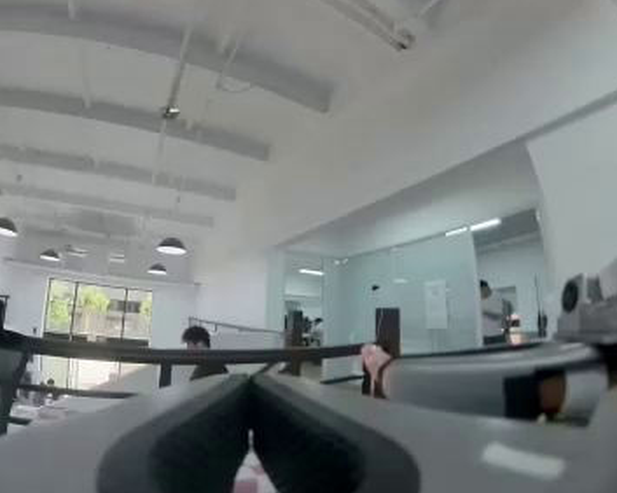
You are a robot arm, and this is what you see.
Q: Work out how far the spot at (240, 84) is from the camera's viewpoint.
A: Somewhere near 260 cm.
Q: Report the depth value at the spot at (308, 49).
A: 225 cm or so.
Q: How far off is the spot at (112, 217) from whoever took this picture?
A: 498 cm or so.
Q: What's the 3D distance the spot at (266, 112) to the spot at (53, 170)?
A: I'd say 396 cm.
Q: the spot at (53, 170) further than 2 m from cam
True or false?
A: true
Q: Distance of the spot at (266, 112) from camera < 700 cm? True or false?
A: true
